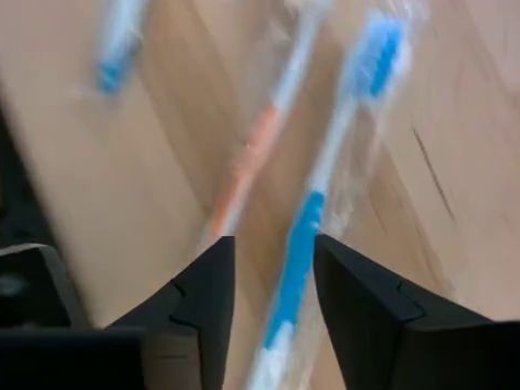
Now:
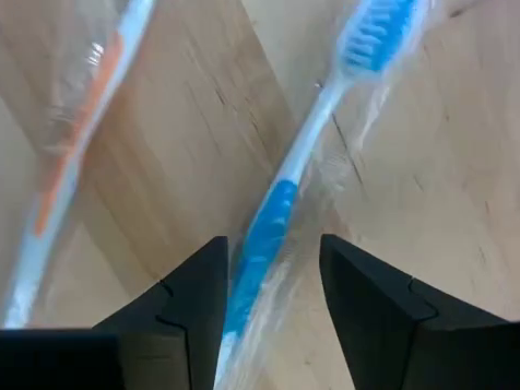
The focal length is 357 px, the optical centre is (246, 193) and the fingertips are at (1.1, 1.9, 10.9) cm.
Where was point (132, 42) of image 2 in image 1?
[282, 107]
